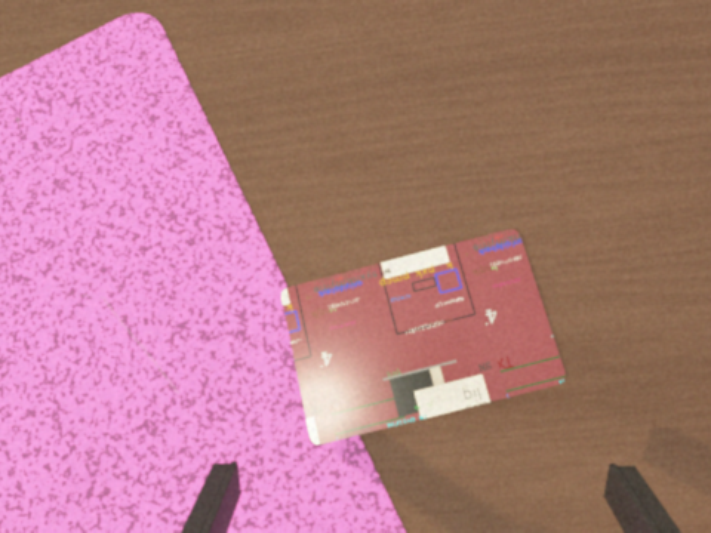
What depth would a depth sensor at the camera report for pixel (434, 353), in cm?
16.0 cm
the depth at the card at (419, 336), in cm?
16.2 cm
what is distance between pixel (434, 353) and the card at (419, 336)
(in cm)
0.7 cm
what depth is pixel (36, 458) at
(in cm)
17.1 cm
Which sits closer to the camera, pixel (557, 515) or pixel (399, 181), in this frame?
pixel (557, 515)
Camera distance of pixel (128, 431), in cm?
16.9 cm
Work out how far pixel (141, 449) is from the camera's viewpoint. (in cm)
16.7 cm
